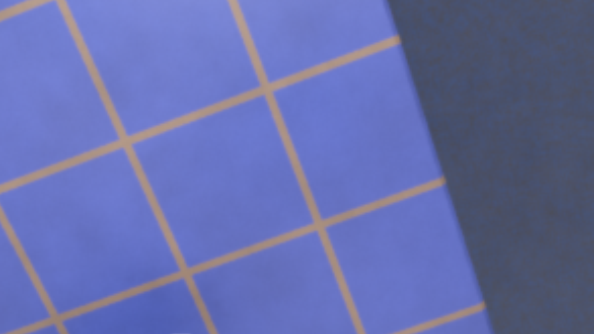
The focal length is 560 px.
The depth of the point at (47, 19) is 204 mm.
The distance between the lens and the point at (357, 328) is 232 mm.
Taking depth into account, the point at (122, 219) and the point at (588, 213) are 1065 mm apart.
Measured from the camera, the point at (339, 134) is 213 mm away.
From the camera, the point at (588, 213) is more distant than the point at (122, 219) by 854 mm.
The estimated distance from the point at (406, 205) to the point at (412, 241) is 15 mm.
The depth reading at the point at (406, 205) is 220 mm.
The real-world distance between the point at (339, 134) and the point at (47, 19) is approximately 113 mm.
